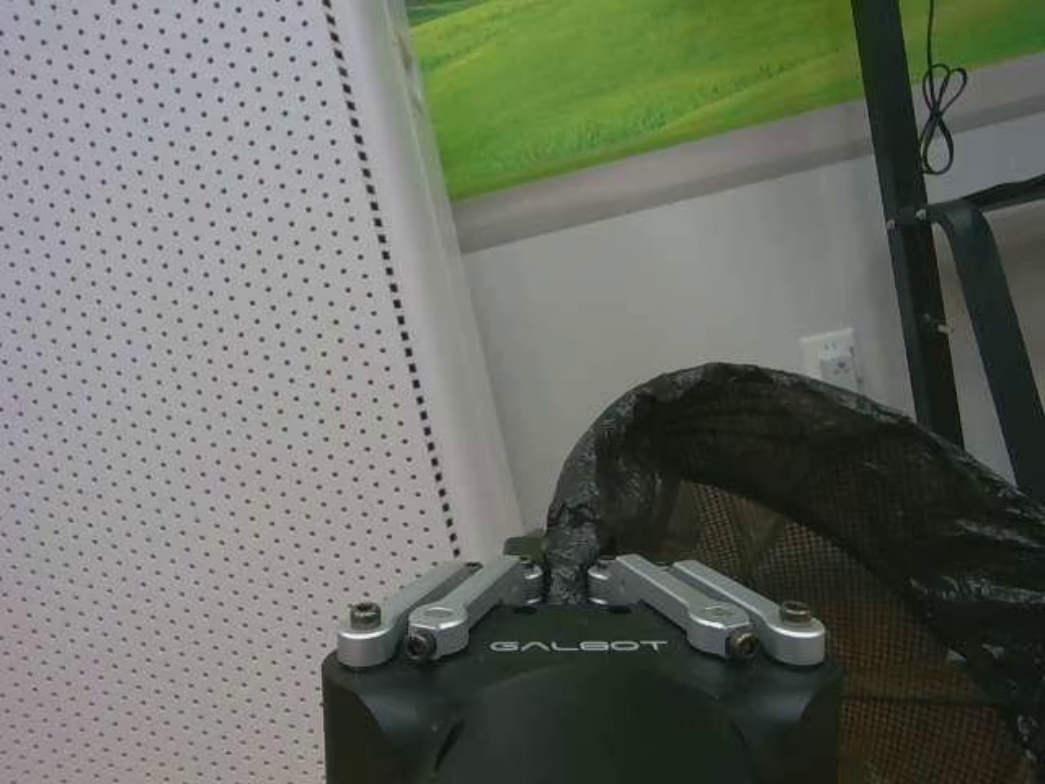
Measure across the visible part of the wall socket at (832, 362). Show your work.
True size ≈ 8.1 cm
Opposite edges: (803, 367), (856, 359)
Apparent size = √((856 − 803)² + (367 − 359)²) = 54 px
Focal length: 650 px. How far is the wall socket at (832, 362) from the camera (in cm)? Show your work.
Depth = focal length × true size / apparent size = 650 × 8.1 / 54 = 97.5 cm
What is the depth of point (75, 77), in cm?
54.2
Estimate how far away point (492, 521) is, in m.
0.62
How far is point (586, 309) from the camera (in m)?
1.06
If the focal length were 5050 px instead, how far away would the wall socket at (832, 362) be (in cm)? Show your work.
Depth = focal length × true size / apparent size = 5050 × 8.1 / 54 = 757.5 cm
